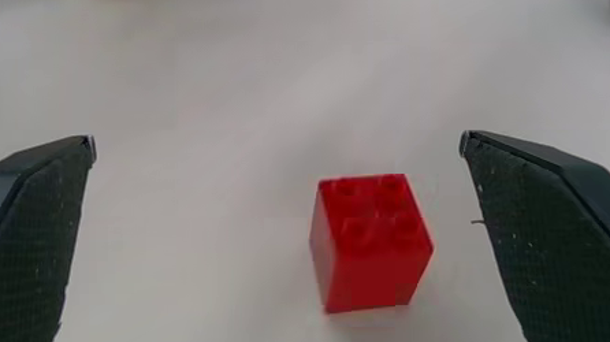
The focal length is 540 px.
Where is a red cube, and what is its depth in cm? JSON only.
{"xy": [371, 238], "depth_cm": 16.9}
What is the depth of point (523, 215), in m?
0.083
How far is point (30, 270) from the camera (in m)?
0.072
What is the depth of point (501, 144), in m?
0.091
